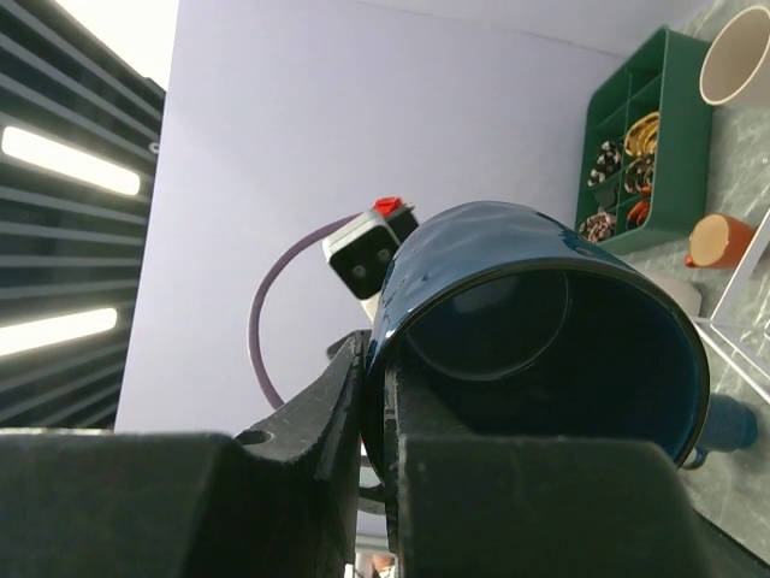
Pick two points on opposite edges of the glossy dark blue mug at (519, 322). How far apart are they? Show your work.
Actual size ≈ 9.0 cm
Edge pixels: (381, 299), (704, 353)
Apparent size = √((704 - 381)² + (353 - 299)²) = 327 px
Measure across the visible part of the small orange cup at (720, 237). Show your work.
Actual size ≈ 6.0 cm
Edge pixels: (706, 266), (731, 217)
Apparent size = √((731 - 706)² + (266 - 217)²) = 55 px
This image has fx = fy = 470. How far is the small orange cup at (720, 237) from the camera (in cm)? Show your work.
Distance from the camera = focal length · actual size / apparent size = 470 · 6.0 / 55 = 51.3 cm
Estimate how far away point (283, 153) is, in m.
0.895
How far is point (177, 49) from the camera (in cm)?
87.5
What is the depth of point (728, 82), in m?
0.485
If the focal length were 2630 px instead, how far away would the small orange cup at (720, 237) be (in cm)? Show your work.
Distance from the camera = focal length · actual size / apparent size = 2630 · 6.0 / 55 = 286.9 cm
